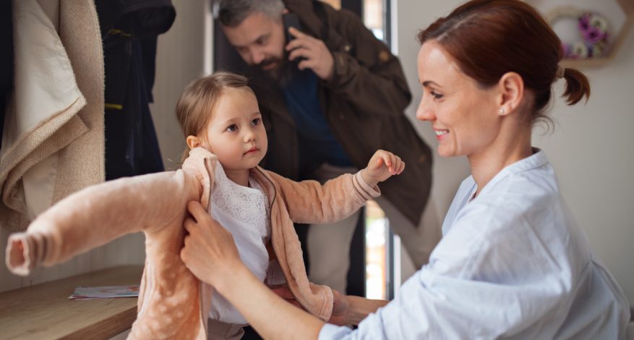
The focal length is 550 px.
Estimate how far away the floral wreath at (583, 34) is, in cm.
292.2
